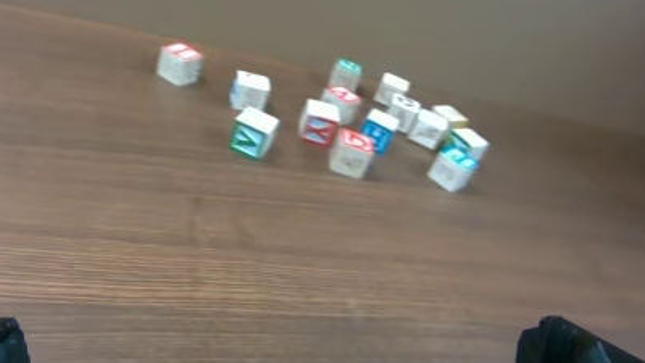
Is the letter cube near 178,68 on the right-hand or left-hand side of the plainer cube near 379,128 in this picture? left
To get the plainer cube near 379,128 to the letter cube near 178,68, which way does it have to go in the frame: down or up? up
